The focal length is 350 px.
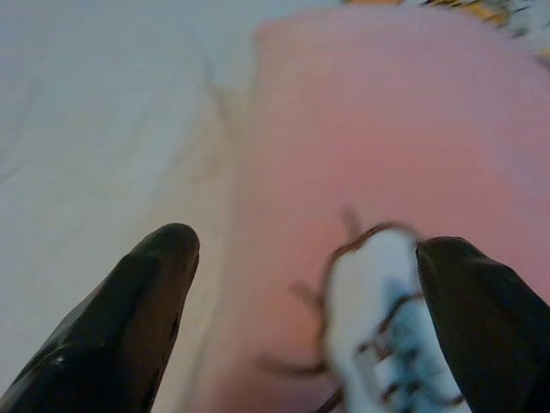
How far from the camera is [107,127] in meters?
0.332

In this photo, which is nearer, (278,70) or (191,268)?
(191,268)

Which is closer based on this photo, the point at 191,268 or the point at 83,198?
the point at 191,268

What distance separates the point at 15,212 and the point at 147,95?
0.167 metres

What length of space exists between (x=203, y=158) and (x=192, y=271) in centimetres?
22.8

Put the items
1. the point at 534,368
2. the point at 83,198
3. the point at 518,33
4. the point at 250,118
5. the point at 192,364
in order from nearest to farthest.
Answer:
1. the point at 534,368
2. the point at 192,364
3. the point at 83,198
4. the point at 250,118
5. the point at 518,33

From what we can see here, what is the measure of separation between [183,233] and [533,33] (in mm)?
564

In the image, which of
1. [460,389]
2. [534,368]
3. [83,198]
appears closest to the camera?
[534,368]

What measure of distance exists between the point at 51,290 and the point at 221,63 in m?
0.293

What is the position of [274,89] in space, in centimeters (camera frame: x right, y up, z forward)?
(-0.3, 12.8, 37.9)

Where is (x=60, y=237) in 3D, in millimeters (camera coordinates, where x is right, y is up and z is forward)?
(-163, -22, 263)

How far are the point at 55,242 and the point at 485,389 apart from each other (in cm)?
28.1

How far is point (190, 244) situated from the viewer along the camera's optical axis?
0.323 feet

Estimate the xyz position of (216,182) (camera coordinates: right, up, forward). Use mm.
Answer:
(-52, 21, 304)

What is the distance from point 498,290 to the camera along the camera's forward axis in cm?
7.1

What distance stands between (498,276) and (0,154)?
372mm

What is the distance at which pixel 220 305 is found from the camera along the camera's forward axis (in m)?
0.237

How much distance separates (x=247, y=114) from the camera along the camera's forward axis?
1.165ft

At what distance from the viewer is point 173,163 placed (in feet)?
1.030

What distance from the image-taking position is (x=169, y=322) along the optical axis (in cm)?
8.1

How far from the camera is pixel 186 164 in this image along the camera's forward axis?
0.314m

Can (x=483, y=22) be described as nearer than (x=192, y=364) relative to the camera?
No

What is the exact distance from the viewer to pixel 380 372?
5.01 inches
